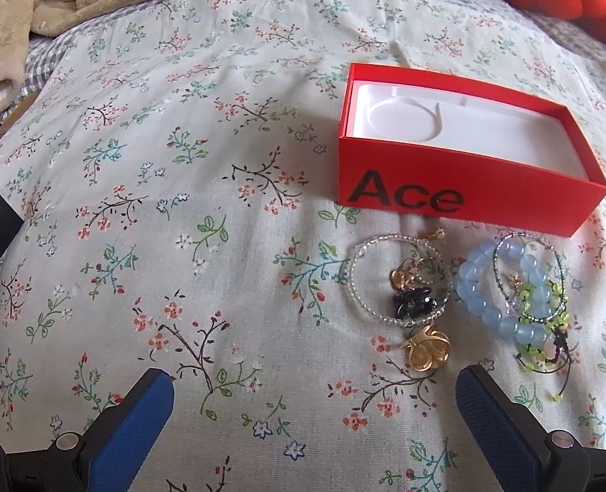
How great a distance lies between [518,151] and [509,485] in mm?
208

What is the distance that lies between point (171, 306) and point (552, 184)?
0.783 feet

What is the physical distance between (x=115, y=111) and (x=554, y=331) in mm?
421

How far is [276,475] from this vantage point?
128mm

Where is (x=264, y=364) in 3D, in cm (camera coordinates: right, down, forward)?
(-2.0, 6.1, 16.2)

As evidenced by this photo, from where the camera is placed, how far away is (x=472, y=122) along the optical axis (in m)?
0.207

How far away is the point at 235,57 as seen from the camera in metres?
0.350

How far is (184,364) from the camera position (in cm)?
16.3

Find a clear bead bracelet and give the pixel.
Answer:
[360,290]

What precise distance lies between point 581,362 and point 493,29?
0.473m

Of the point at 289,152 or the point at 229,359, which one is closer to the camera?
the point at 229,359

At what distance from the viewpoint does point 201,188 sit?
0.728 feet

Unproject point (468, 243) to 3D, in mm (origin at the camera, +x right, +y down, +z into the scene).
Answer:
(106, -3, 194)

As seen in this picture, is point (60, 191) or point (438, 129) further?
point (60, 191)

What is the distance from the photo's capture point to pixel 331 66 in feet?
1.039

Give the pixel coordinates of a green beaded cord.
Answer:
(539, 354)

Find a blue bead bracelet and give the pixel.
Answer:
(495, 290)

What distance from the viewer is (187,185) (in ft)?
0.739

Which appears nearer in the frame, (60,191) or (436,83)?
(436,83)

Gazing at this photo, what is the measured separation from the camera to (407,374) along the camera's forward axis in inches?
6.19

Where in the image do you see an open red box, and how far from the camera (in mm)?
(459, 186), 181 mm

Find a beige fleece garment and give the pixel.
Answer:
(67,1)
